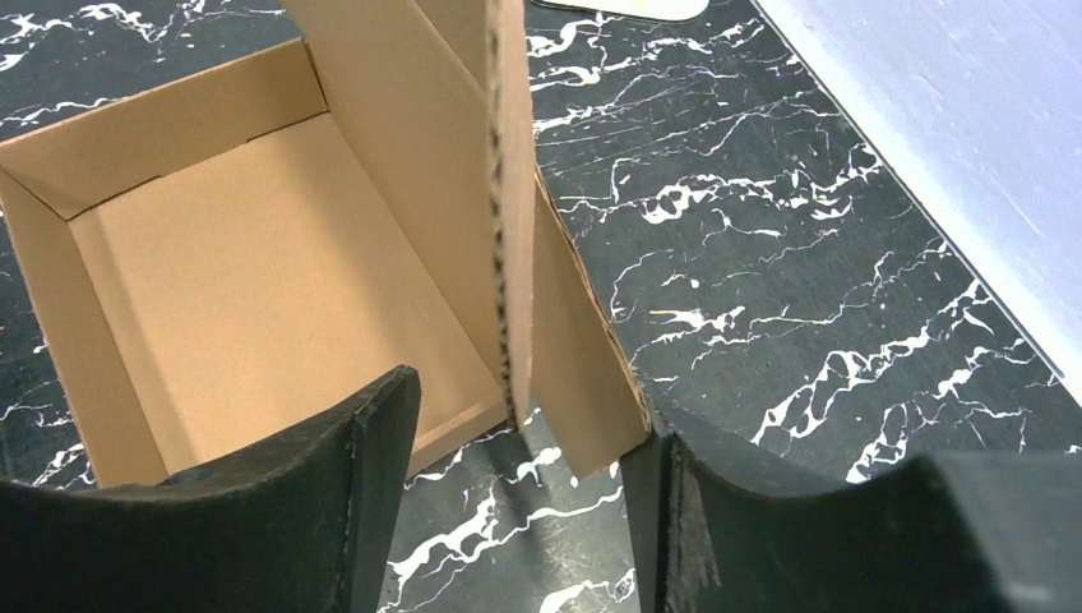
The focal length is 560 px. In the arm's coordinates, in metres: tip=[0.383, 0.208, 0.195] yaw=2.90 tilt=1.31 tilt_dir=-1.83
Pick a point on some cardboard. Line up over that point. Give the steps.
Cardboard: at (249, 224)
Going straight down, the gripper lands at: (497, 477)
Error right in the image ~ -0.164 m
Error up in the image ~ 0.156 m
Image right, in the arm's axes = (cos(yaw), sin(yaw)) = (cos(2.90), sin(2.90)) = (-0.971, 0.239)
Image up, in the arm's axes = (-sin(yaw), cos(yaw)) = (-0.239, -0.971)
Move = error right * image right + error up * image up = -0.164 * (-0.971, 0.239) + 0.156 * (-0.239, -0.971) = (0.122, -0.191) m
Goal = tip + move = (0.383, 0.208) + (0.122, -0.191) = (0.505, 0.017) m
Length of the move = sqrt(0.122**2 + (-0.191)**2) = 0.227 m
Lined up before the move (within 0.02 m)? 0.227 >= 0.02, so no
